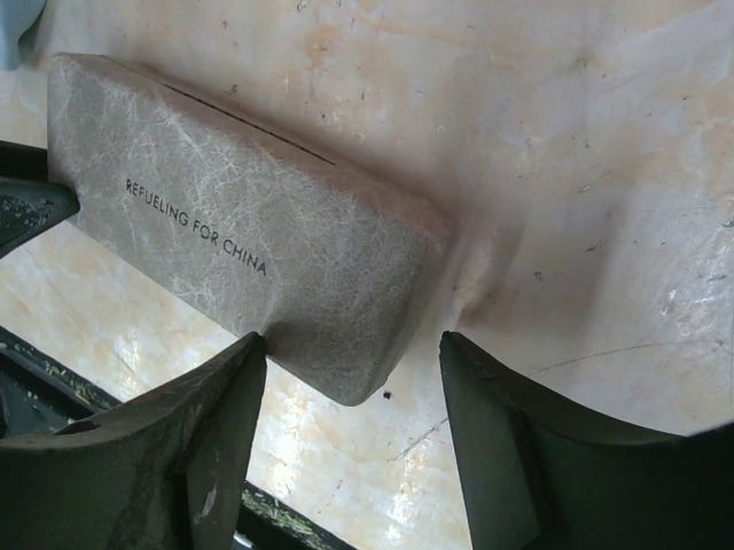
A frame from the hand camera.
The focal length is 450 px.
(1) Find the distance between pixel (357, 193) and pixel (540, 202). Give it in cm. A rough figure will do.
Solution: 6
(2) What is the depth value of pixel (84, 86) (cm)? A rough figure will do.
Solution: 16
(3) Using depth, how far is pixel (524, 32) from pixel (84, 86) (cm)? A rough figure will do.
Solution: 15
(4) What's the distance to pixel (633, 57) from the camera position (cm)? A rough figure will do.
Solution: 11
